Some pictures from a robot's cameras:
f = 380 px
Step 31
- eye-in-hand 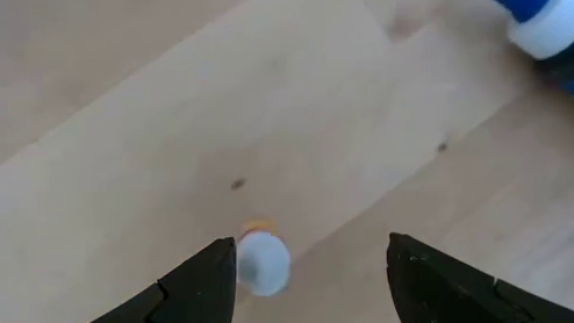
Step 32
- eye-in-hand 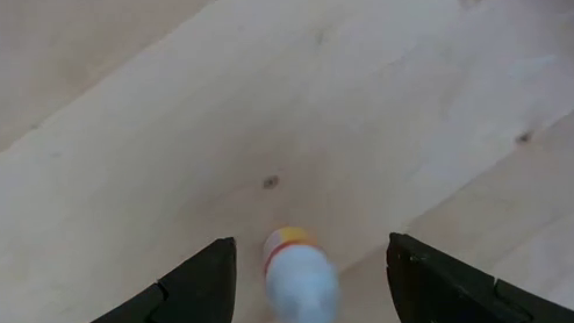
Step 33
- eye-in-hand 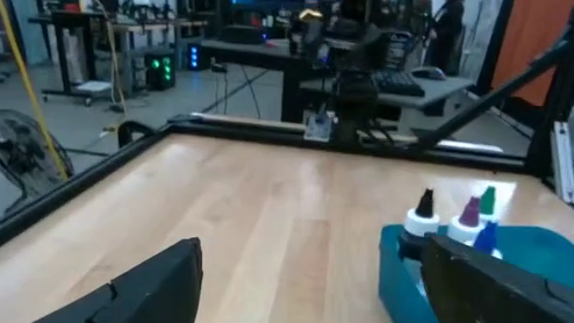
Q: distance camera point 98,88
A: 450.2 cm
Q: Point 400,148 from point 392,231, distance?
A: 40.5 cm
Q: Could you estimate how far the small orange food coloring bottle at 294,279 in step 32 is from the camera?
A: 8.7 cm
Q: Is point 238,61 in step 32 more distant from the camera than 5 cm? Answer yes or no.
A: yes
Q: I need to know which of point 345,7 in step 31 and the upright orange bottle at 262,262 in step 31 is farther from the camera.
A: point 345,7 in step 31
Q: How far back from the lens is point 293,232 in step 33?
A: 45.6 cm
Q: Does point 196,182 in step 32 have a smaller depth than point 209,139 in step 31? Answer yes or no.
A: yes
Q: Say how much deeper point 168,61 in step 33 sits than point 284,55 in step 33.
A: 333.8 cm
